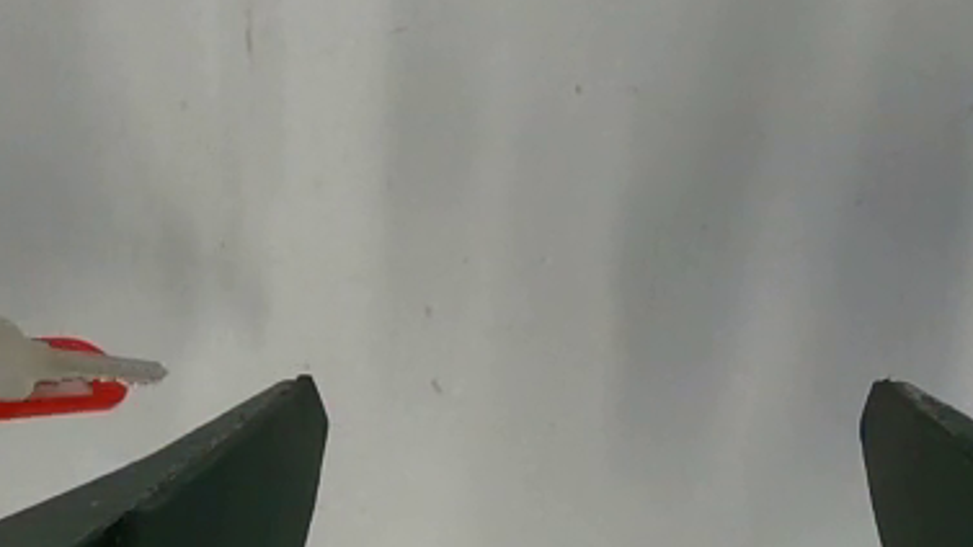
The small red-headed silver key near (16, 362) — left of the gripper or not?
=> Yes.
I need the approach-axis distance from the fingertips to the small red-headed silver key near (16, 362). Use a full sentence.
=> Measured along the approach axis, the fingertips are short of the small red-headed silver key near (16, 362) by 4 cm.
